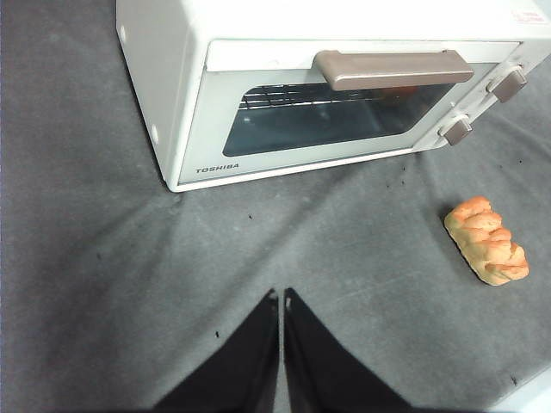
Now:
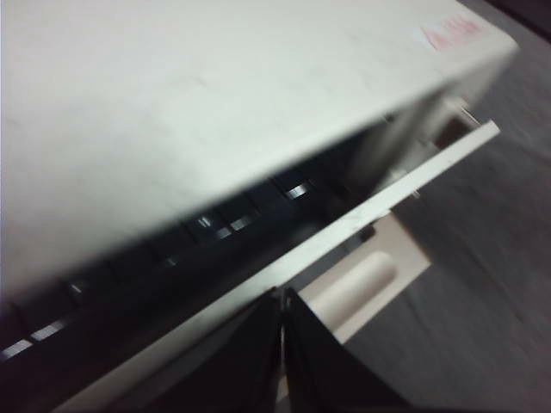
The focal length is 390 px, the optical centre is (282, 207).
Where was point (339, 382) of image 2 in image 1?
on the gripper
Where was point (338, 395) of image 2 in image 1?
on the gripper
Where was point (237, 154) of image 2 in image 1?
[408, 25]
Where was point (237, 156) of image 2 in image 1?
[408, 26]
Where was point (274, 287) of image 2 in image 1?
on the gripper
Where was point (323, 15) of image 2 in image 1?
out of view
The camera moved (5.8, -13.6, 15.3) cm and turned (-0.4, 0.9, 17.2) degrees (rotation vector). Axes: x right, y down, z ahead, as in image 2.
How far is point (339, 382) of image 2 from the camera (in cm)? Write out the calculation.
In image 1: it moves with the camera, so can't triangulate
Estimated depth ≈ 7.2 cm
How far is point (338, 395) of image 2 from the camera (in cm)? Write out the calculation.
In image 1: it moves with the camera, so can't triangulate
Estimated depth ≈ 6.8 cm
